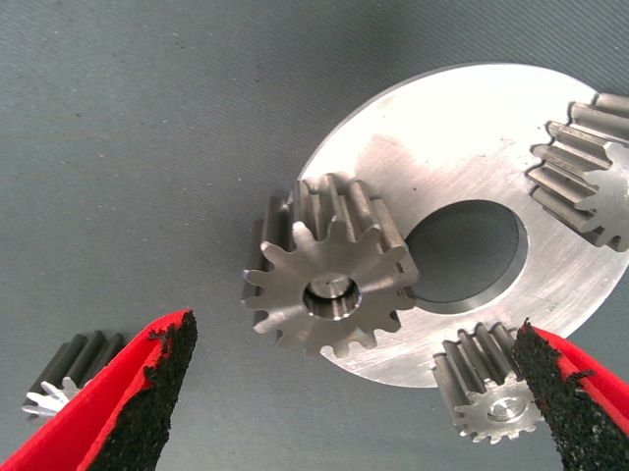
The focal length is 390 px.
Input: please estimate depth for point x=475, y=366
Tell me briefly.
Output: From where the picture was taken, point x=475, y=366 is about 14.8 cm away.
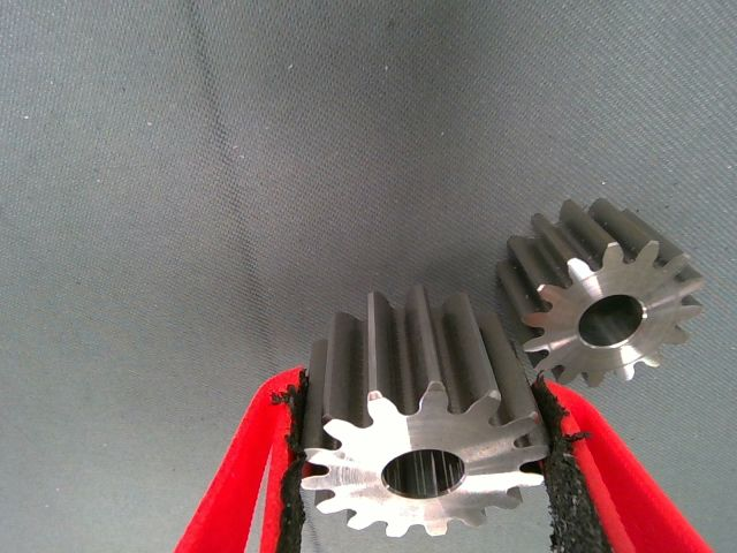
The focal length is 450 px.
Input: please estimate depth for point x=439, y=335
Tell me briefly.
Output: From where the picture was taken, point x=439, y=335 is about 9.1 cm away.
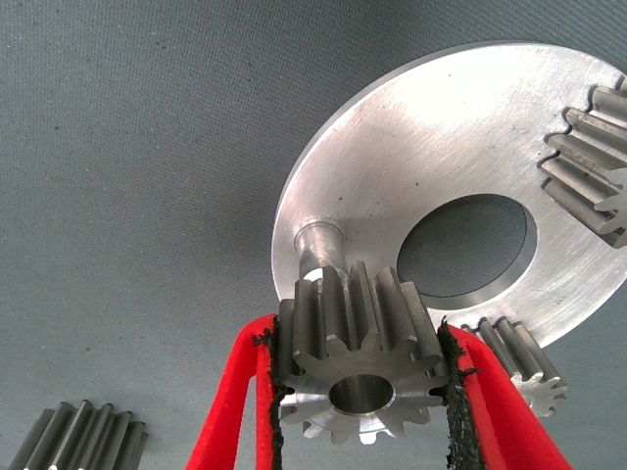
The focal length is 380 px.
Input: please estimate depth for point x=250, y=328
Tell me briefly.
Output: From where the picture was taken, point x=250, y=328 is about 8.7 cm away.
